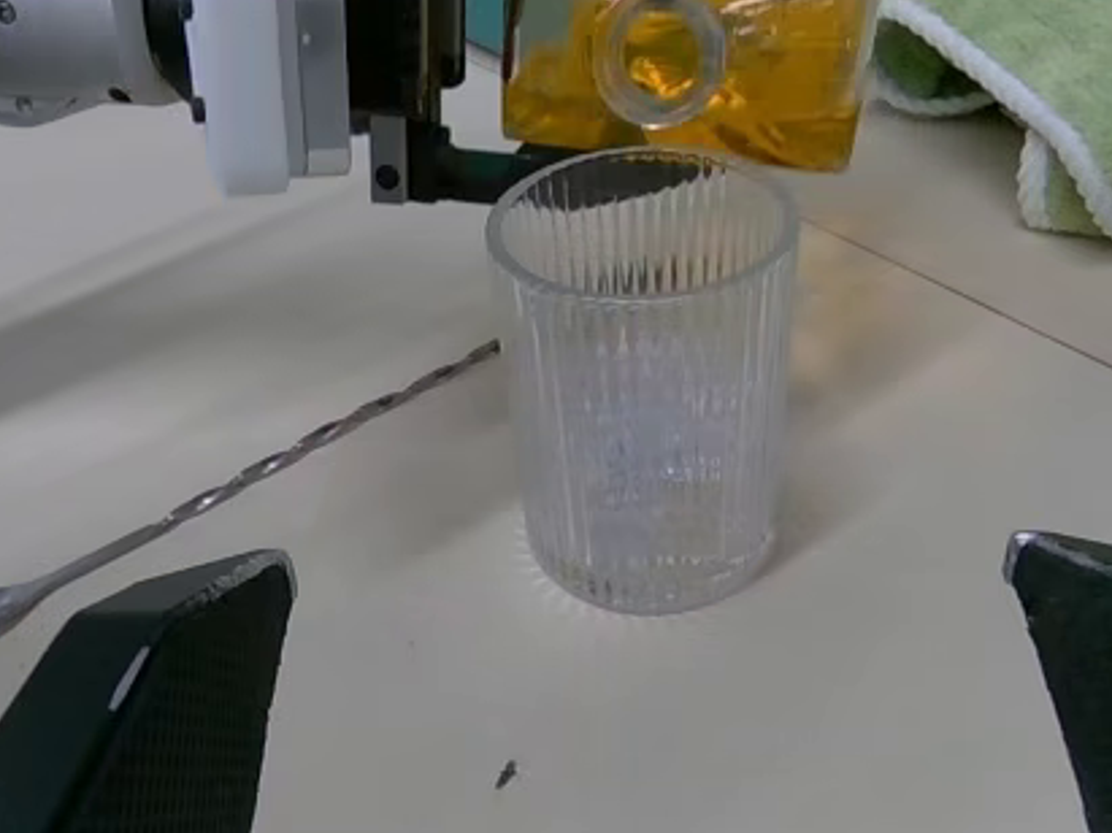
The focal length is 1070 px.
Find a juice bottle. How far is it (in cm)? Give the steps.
Position in the image: (710, 36)
Opposite edges: (510, 21), (866, 53)
Size in pixels = √((866 - 510)² + (53 - 21)²) = 357 px
Real size ≈ 8.2 cm
Depth = focal length × real size / size in pixels = 1070 × 8.2 / 357 = 24.6 cm
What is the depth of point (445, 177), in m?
0.27
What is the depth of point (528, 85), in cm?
25.5
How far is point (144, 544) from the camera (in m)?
0.30
